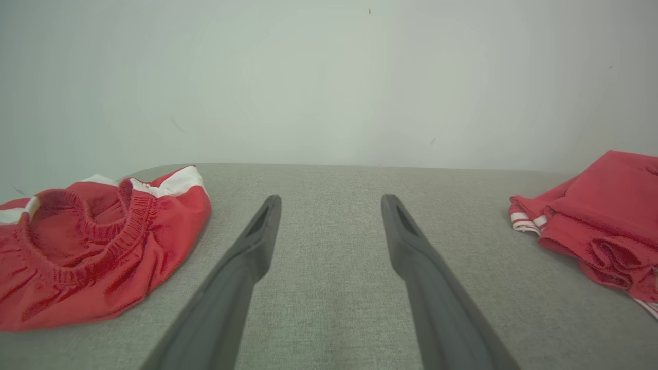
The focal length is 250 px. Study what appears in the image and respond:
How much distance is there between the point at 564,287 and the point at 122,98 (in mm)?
758

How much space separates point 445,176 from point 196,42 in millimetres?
516

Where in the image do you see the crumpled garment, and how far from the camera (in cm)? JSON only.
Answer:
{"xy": [92, 247], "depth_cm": 19.8}

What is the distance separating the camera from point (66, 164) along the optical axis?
0.555 meters

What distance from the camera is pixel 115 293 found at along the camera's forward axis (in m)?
0.177

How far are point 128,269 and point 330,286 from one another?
0.531ft

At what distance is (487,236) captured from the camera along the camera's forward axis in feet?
0.870

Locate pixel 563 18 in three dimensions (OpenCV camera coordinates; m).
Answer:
(0.472, -0.360, 0.466)

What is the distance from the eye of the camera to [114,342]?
16.4 centimetres

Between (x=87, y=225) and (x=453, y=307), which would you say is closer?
(x=453, y=307)

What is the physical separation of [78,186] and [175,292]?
15.4 cm

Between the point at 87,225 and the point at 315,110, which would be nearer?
the point at 87,225

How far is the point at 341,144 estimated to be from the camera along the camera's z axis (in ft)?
1.868

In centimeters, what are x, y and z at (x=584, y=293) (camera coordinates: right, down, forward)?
(22.7, 8.7, 20.8)

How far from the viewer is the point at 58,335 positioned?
0.165 metres

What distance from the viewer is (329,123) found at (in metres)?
0.545

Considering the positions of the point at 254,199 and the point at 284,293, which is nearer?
the point at 284,293

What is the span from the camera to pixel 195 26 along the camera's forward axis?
448 mm
